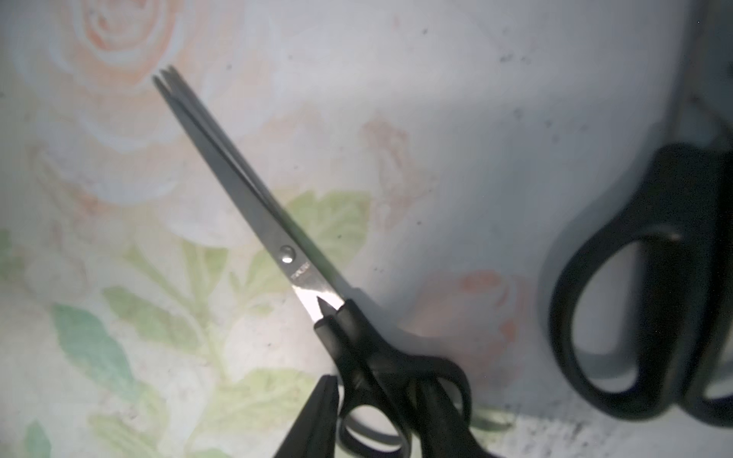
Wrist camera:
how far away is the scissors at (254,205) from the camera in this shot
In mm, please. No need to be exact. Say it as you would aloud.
ninety millimetres
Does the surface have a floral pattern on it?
Yes, it does.
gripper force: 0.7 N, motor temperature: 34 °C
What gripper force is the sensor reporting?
The gripper force is reported as 0.7 N.
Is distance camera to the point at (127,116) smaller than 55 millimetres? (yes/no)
no
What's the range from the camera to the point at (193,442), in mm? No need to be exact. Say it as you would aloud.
one hundred nineteen millimetres
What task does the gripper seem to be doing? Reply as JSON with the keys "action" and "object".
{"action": "grasp", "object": "scissors"}
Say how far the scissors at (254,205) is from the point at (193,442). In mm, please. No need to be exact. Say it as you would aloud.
one hundred eleven millimetres
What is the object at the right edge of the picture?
It is a black-handled pair of scissors, only partly in view.
